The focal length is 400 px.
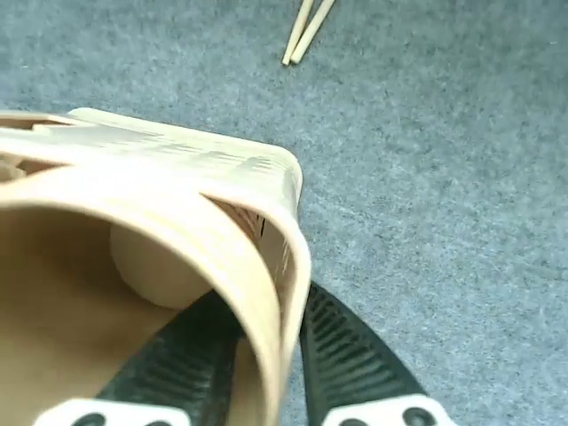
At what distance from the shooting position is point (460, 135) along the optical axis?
0.21 metres

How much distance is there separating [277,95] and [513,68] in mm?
118

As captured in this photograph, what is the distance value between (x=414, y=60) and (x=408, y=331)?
0.494 feet

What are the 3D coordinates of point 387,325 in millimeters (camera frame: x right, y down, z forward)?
(54, 66, 236)

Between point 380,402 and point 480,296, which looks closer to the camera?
point 380,402

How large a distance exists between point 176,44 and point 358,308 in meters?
0.17

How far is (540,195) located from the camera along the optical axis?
21.6 cm

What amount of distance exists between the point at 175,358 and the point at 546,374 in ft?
0.78

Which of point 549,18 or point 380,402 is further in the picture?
point 549,18

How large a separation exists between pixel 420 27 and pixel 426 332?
0.17 m

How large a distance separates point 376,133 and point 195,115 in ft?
0.31

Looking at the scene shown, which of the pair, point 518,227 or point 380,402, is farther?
point 518,227

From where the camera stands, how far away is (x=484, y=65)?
7.83 inches

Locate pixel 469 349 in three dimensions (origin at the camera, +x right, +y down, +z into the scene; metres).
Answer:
(0.103, 0.081, 0.239)

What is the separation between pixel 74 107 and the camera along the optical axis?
207 millimetres

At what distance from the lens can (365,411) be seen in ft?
0.25

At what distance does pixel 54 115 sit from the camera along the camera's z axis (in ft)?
0.68

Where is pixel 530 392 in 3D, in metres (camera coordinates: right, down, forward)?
(0.141, 0.108, 0.241)

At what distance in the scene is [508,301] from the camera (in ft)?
0.76

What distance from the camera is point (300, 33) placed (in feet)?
0.65

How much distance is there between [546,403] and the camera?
0.24 metres
